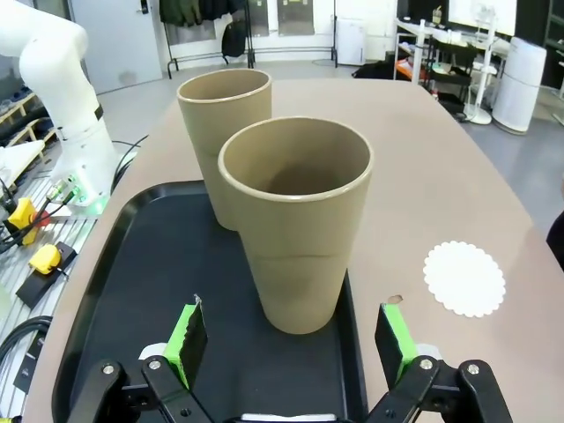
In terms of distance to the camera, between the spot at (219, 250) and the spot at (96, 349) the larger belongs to the spot at (219, 250).
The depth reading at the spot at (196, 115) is 10in.
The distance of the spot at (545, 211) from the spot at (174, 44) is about 160in.
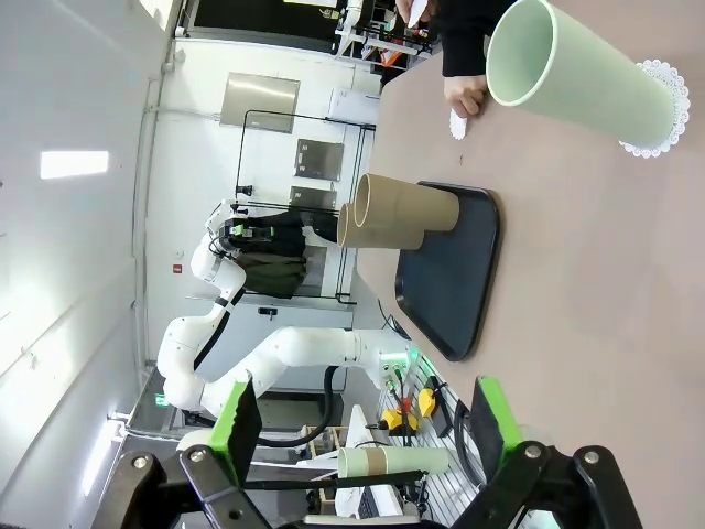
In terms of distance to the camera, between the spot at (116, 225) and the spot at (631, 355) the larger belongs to the spot at (116, 225).
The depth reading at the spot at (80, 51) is 77in.
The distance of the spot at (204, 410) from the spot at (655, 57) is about 48in.
